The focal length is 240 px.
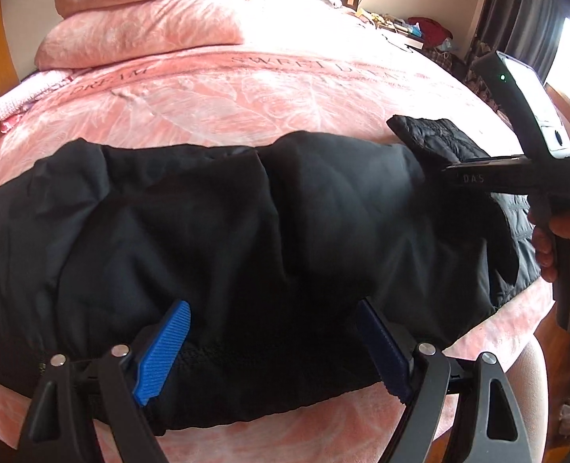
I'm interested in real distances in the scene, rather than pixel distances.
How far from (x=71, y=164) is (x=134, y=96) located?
0.756ft

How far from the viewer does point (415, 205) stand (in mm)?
184

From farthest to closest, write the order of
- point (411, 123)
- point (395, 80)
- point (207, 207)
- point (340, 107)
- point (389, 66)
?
point (389, 66) > point (395, 80) > point (340, 107) > point (411, 123) > point (207, 207)

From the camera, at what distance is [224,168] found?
0.157 meters

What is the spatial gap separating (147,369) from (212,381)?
0.059 metres

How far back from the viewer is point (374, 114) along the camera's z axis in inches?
12.34

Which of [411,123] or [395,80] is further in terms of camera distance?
[395,80]

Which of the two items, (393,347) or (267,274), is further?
(267,274)

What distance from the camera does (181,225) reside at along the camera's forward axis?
5.38 inches

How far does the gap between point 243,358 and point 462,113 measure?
0.639m

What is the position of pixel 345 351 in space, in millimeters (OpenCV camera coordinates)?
(35, 67, 123)

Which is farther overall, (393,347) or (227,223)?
(227,223)

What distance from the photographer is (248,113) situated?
0.270 metres

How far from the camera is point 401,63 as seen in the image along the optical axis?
53.7 cm

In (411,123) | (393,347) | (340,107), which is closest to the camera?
(393,347)

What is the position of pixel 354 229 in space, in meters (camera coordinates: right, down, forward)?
(0.045, -0.001, 0.150)

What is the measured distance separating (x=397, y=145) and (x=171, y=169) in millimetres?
220

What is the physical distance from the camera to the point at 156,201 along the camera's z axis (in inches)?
5.61

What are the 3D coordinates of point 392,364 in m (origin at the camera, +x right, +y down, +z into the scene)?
(0.039, 0.047, 0.072)

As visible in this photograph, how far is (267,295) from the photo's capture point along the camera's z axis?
13.0 cm

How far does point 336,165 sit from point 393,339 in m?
0.127

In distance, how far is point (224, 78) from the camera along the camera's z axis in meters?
0.323

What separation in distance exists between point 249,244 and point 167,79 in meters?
0.369
